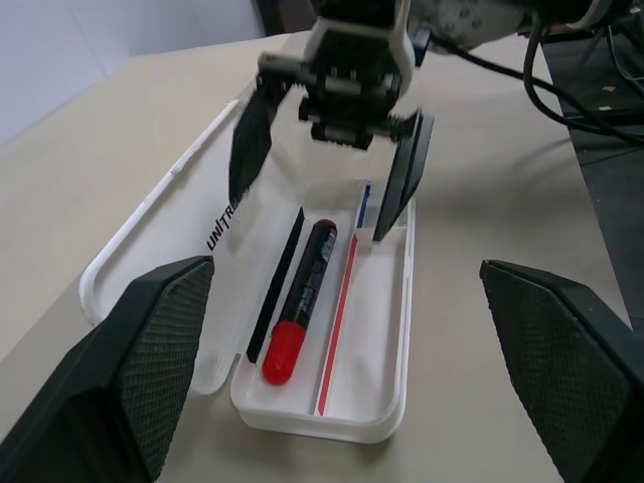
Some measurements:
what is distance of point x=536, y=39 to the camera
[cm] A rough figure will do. The estimated depth of point x=536, y=39 from the camera is 26 cm.
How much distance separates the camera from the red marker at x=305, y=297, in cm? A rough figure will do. The red marker at x=305, y=297 is at a depth of 25 cm.
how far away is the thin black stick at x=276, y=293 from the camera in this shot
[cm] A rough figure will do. In this image, the depth of the thin black stick at x=276, y=293 is roughly 27 cm.
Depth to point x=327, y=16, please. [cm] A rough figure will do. Point x=327, y=16 lies at roughly 19 cm from the camera.
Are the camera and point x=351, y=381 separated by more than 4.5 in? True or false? true
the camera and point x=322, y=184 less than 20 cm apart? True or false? false
